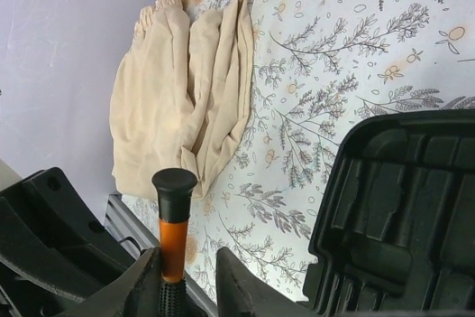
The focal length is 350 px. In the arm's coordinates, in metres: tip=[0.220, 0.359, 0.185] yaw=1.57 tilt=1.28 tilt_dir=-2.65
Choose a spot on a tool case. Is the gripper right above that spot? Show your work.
Tool case: pixel (394, 237)
Where the gripper would land: (394, 256)
Error right in the picture ≈ 0.005 m
Error up in the picture ≈ 0.013 m
Picture right, in the arm's axes = (cos(yaw), sin(yaw)) = (cos(1.57), sin(1.57)) = (0.001, 1.000)
Picture up, in the arm's axes = (-sin(yaw), cos(yaw)) = (-1.000, 0.001)
Move = error right × picture right + error up × picture up = 0.005 × (0.001, 1.000) + 0.013 × (-1.000, 0.001) = (-0.013, 0.005) m
Goal = tip + move = (0.220, 0.359) + (-0.013, 0.005) = (0.207, 0.364) m
Distance to move = √((-0.013)² + 0.005²) = 0.014 m
Lined up (within 0.02 m)? 0.014 < 0.02, so yes
